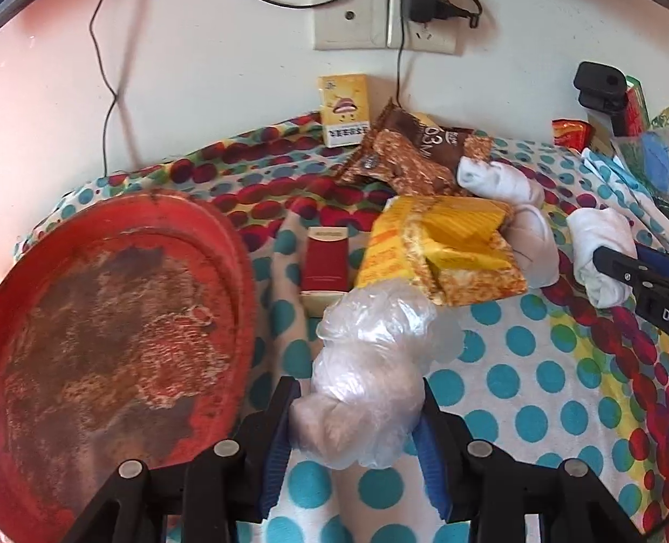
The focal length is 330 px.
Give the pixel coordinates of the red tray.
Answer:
(104, 350)

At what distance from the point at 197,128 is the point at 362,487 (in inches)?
15.85

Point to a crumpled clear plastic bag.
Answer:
(366,383)

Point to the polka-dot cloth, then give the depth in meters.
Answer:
[520,410], 0.154 meters

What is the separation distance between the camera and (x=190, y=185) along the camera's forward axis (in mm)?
329

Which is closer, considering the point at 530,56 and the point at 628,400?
the point at 628,400

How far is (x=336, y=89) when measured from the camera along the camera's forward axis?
11.79 inches

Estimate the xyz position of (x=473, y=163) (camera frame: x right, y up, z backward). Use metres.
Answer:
(0.093, 0.075, -0.203)

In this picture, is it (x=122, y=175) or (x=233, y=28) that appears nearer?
(x=233, y=28)

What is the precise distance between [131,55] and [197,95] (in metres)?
0.106

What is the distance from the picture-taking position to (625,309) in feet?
0.579

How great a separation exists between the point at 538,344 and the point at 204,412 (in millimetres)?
200

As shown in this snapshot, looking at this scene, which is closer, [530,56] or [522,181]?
[522,181]

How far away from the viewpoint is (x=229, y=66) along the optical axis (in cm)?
30.3

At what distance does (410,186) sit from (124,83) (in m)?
0.361

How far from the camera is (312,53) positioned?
29.9 centimetres

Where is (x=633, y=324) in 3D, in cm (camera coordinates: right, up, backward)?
(22.0, -3.4, -16.8)

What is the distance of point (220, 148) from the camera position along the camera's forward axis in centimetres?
32.5

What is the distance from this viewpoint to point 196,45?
0.914 ft

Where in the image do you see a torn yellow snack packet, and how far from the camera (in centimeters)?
(444, 253), 13.6 centimeters

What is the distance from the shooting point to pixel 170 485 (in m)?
0.062

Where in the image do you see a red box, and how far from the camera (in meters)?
(326, 261), 0.184 meters
